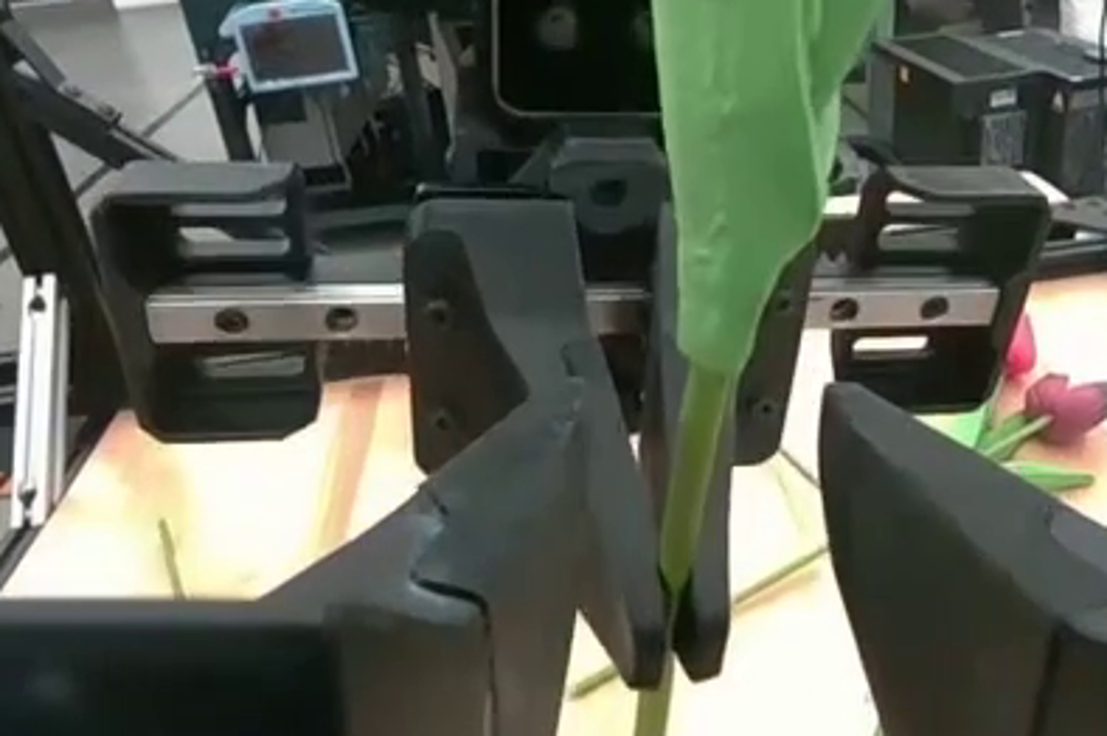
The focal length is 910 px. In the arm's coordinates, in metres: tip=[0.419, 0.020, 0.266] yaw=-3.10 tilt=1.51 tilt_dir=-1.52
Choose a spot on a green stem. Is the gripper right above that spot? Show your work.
Green stem: at (712, 383)
Going straight down, the gripper lands at: (714, 412)
Gap right in the picture ≈ 0.000 m
Gap up in the picture ≈ 0.004 m
Picture right, in the arm's axes = (cos(yaw), sin(yaw)) = (cos(-3.10), sin(-3.10)) = (-0.999, -0.042)
Picture up, in the arm's axes = (-sin(yaw), cos(yaw)) = (0.042, -0.999)
Move = gap right × picture right + gap up × picture up = 0.000 × (-0.999, -0.042) + 0.004 × (0.042, -0.999) = (0.000, -0.004) m
Target = tip + move = (0.419, 0.020) + (0.000, -0.004) = (0.419, 0.016) m
Distance to move = √(0.000² + (-0.004)²) = 0.004 m
Lined up (within 0.02 m)? 0.004 < 0.02, so yes
